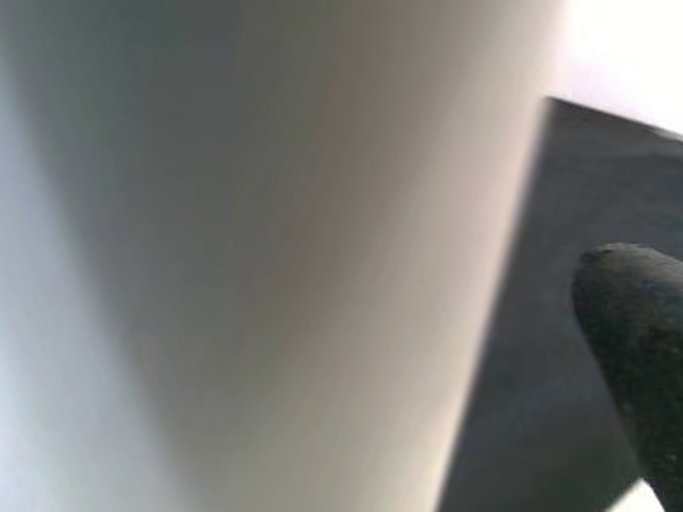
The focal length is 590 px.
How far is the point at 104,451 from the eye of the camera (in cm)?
6.2

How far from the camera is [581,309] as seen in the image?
90 mm

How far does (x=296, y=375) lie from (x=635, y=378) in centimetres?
4.3

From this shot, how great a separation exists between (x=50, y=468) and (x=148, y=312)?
0.81 inches

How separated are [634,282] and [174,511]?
0.065m

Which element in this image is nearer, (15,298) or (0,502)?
(0,502)

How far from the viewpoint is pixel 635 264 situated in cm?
8.7

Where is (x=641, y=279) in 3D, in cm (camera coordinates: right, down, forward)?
(4.1, 0.3, 8.3)

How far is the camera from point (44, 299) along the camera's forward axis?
8.1 centimetres

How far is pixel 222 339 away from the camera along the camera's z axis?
7.4 cm

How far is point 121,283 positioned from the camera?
81mm

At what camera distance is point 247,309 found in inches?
3.11

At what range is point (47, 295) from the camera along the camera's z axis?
0.081 metres

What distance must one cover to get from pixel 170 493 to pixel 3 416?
2.0 cm

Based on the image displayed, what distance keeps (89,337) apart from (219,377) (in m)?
0.017

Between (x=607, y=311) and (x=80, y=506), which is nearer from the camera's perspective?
(x=80, y=506)

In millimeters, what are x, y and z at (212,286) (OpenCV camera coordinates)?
(-17, 4, 77)

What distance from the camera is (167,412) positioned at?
6.5 cm

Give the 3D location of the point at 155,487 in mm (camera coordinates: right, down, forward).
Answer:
(-19, 24, 62)
